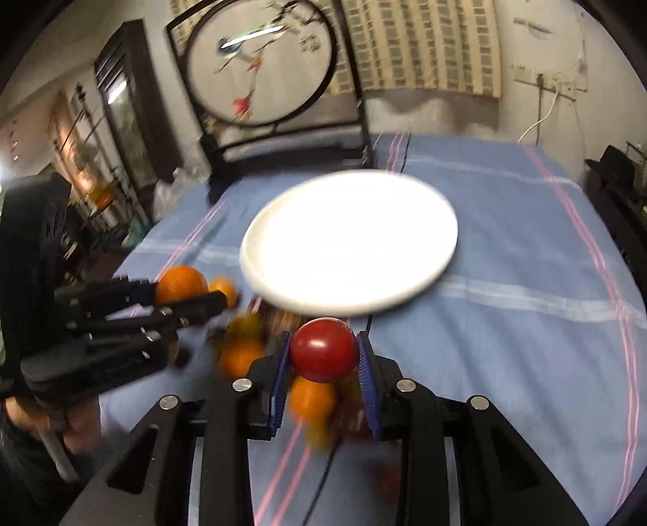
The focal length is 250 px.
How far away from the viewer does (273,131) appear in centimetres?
41.9

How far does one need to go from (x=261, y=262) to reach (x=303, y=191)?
146 millimetres

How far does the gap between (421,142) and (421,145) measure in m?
0.02

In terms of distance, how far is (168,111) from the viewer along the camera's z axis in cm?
111.4

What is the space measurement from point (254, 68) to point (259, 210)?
0.28m

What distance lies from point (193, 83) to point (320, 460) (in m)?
0.61

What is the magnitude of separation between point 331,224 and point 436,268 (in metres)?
0.17

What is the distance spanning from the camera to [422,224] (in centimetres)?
29.0

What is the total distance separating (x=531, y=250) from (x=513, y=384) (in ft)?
0.60

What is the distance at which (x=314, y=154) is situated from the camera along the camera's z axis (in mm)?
438

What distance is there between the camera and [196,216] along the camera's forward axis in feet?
1.52

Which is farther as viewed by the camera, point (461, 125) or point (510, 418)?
point (461, 125)

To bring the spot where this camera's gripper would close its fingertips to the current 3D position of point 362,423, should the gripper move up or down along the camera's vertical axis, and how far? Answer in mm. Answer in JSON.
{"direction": "down", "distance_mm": 60}

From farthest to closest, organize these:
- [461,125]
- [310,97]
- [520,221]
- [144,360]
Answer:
[461,125], [310,97], [520,221], [144,360]

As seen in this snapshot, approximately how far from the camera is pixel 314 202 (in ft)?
1.20

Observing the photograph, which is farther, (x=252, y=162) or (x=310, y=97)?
(x=252, y=162)

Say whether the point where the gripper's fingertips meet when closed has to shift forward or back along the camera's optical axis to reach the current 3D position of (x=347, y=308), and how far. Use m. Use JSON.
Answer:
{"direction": "forward", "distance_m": 0.073}

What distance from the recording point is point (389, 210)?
1.076ft

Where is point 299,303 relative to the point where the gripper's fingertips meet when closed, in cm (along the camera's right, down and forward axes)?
(-2.3, -1.2, 8.4)

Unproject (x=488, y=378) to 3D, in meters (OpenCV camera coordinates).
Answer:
(0.134, 0.084, 0.159)

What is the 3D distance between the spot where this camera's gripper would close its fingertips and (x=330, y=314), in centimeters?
8.0

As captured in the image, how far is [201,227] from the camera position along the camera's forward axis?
426mm

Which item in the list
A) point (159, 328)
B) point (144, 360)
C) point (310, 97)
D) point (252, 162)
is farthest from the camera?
point (252, 162)

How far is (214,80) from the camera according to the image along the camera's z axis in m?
0.33

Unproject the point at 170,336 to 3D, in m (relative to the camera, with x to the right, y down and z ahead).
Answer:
(-0.083, 0.033, 0.113)

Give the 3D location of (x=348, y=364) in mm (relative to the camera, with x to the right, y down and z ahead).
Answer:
(10, 39, 104)

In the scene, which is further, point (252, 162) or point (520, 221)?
point (252, 162)
